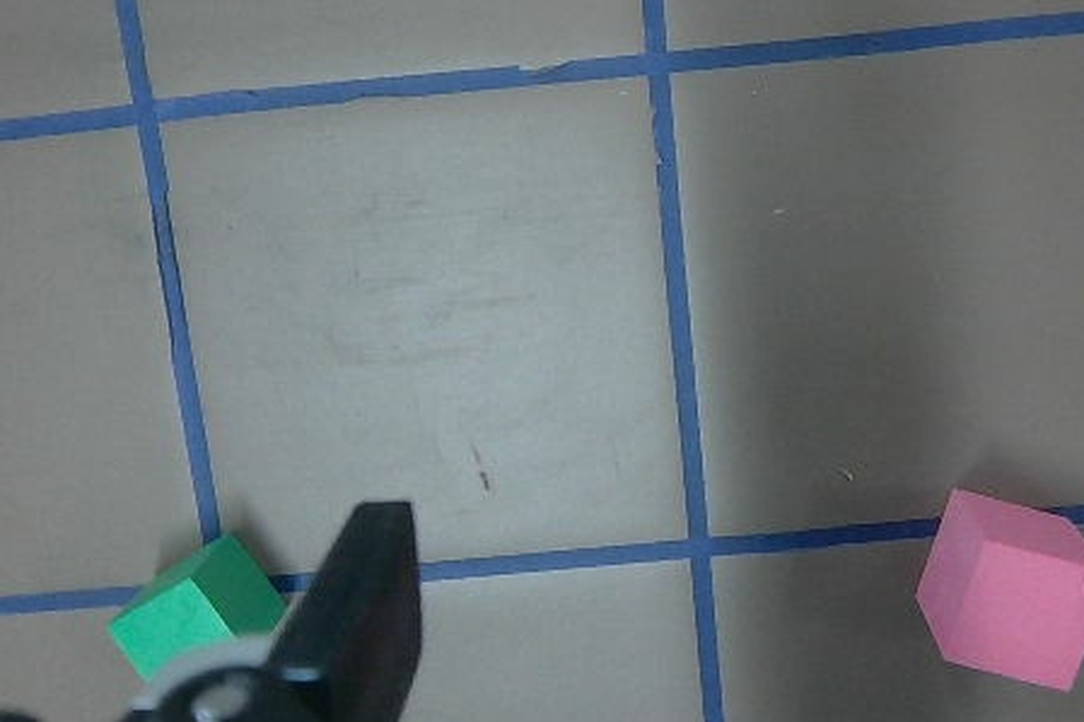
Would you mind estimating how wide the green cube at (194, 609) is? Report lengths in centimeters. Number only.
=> 4.2
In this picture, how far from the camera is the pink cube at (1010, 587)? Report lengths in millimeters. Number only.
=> 492
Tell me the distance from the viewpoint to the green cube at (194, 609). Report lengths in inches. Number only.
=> 20.1
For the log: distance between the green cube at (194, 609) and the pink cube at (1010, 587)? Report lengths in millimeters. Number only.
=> 365
